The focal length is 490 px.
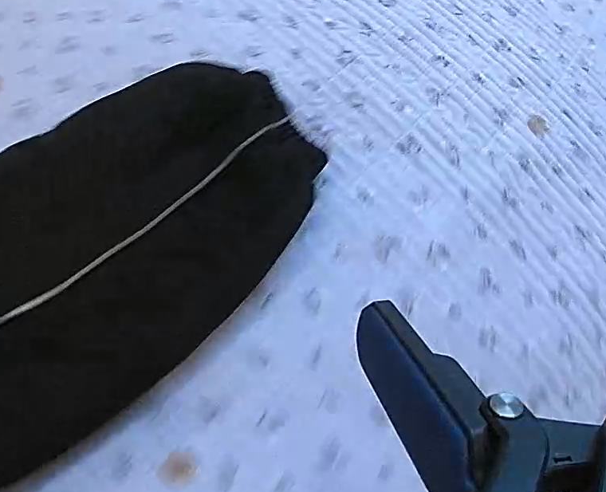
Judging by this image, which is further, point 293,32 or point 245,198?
point 293,32

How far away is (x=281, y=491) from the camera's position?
0.870 feet

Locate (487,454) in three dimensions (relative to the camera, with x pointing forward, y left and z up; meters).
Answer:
(0.079, -0.035, -0.037)

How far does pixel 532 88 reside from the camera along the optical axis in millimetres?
363

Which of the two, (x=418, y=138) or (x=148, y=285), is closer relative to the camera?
(x=148, y=285)

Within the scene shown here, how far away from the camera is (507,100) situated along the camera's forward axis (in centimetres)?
35.5

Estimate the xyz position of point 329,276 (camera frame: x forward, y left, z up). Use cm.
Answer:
(30.0, -1.7, -1.8)

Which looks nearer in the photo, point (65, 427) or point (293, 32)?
point (65, 427)

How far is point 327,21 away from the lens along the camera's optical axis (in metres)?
0.349

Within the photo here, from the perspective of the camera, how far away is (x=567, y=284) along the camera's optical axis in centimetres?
32.3

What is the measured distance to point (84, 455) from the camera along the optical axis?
25.1 cm

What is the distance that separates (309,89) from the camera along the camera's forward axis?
1.084ft

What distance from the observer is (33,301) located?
9.87 inches

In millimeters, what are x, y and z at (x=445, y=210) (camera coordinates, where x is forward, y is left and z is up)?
(322, -97, 20)

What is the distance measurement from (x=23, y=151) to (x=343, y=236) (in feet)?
0.699

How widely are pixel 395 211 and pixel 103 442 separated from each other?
22.8cm

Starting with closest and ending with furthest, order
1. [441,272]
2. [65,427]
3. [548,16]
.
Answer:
[65,427] → [441,272] → [548,16]

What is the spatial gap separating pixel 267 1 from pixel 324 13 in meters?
0.045

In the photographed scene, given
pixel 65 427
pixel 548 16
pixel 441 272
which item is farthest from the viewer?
pixel 548 16

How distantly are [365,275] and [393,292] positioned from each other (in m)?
0.021

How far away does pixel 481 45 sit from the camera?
0.366m

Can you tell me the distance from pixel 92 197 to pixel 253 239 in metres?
0.098

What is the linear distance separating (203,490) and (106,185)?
19.2 cm
